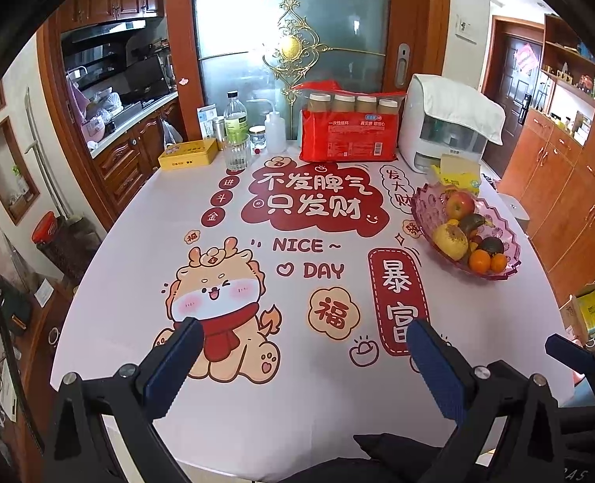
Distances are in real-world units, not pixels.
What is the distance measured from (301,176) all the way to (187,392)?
1.786 ft

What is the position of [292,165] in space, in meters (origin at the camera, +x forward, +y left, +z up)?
(0.659, 0.015, 0.216)

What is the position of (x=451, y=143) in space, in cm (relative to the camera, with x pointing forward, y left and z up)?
(54.6, -43.8, 28.6)

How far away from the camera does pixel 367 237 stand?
1.534 feet

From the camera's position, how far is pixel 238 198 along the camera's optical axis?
557 mm

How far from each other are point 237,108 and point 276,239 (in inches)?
18.33

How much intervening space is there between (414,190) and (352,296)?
1.233ft

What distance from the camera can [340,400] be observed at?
0.27 m

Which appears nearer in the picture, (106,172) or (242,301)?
(242,301)

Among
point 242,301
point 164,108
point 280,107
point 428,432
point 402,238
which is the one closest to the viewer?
point 428,432

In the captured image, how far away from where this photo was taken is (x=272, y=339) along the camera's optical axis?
332mm

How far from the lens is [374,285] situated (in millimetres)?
391

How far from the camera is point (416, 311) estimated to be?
0.35 metres

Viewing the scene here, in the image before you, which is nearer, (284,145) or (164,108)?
(284,145)

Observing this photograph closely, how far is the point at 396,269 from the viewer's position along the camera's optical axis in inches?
16.24

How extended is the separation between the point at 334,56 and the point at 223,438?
938 millimetres

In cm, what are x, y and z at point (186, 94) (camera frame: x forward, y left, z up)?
(65.5, 38.4, 51.2)

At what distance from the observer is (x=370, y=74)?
615 mm

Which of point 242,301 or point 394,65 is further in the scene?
point 394,65

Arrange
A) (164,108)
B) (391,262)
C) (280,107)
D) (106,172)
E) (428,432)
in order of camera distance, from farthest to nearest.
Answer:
(164,108), (106,172), (280,107), (391,262), (428,432)

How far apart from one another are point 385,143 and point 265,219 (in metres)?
0.42

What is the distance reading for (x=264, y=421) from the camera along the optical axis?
249 mm

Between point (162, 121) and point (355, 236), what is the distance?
1912 millimetres
